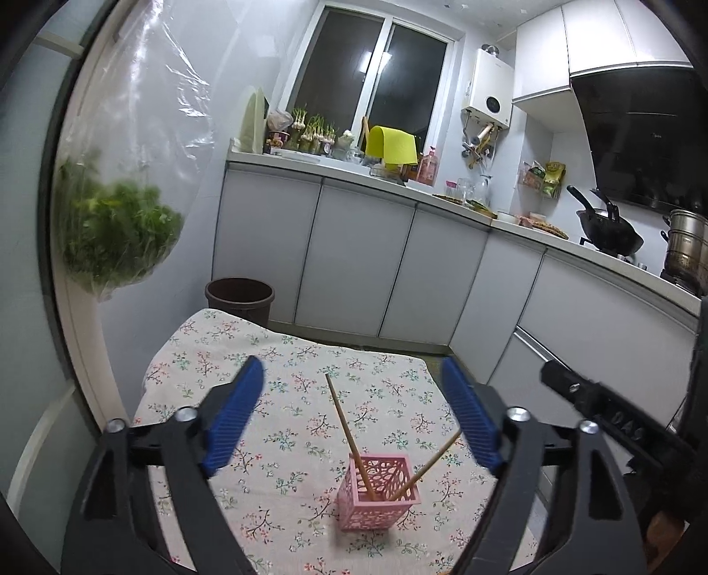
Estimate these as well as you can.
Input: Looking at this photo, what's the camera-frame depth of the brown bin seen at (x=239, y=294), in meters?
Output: I'd say 0.994 meters.
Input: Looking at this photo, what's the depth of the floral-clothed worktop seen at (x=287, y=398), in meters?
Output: I'd say 0.468 meters.
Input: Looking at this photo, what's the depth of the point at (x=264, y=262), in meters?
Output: I'd say 1.077 meters.
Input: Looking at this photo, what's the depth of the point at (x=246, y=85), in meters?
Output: I'd say 0.784 meters.
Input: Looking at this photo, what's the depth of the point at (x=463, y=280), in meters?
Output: I'd say 1.238 meters.
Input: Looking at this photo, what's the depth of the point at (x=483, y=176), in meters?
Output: I'd say 1.531 meters.
